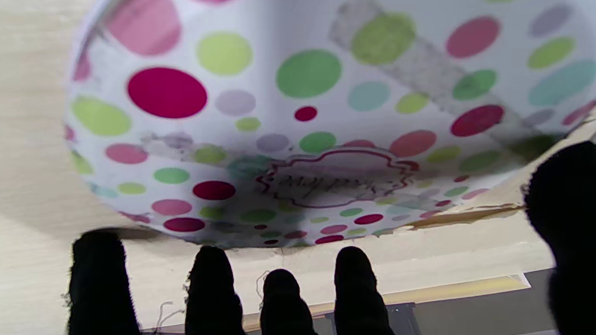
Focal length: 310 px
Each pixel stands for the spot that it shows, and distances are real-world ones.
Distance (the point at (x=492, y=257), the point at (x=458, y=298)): 176 mm
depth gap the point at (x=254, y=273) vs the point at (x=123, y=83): 185 mm
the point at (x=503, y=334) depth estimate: 418 mm
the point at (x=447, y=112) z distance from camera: 65 mm
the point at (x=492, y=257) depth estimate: 311 mm
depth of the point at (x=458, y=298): 452 mm
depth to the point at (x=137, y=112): 55 mm
